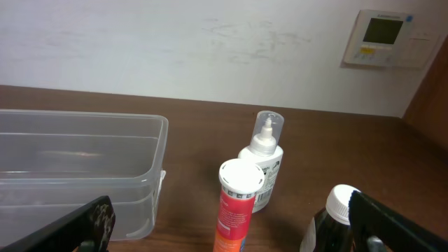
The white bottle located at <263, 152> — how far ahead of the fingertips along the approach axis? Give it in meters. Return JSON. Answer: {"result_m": 0.153}
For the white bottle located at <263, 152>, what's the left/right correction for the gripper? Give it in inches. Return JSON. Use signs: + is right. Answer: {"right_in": 1.8}
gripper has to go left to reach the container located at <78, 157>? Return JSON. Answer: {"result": true}
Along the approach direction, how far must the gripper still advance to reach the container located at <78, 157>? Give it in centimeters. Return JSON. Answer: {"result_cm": 20.2}
